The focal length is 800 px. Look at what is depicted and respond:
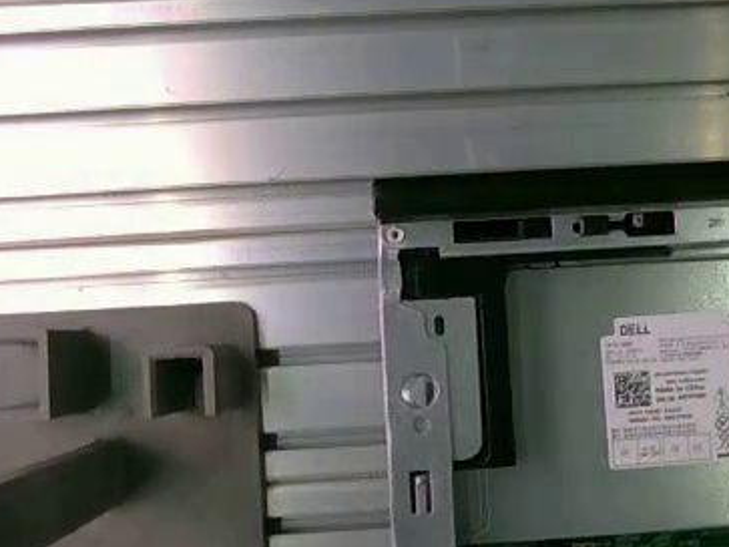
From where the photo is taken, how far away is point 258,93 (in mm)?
392

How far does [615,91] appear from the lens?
0.382 metres

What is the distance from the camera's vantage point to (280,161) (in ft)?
1.275

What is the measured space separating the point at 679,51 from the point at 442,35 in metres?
0.116

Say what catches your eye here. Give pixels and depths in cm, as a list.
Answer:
- grey power supply (703, 417): 21.6 cm

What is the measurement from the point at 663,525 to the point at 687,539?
0.157 meters

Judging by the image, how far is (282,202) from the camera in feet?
1.271

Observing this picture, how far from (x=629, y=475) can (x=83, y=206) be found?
0.943 ft

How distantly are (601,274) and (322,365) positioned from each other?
0.615 feet

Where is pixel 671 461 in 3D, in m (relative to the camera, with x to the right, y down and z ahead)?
(0.087, 0.053, 0.216)

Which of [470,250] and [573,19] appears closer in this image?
[470,250]

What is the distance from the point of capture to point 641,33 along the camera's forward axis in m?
0.383

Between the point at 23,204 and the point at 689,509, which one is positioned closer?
the point at 689,509

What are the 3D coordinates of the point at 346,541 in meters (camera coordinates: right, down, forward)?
(-0.008, 0.127, 0.374)

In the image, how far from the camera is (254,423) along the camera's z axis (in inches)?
14.78

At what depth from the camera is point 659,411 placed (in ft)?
0.712

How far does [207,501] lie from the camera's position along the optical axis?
0.373 meters
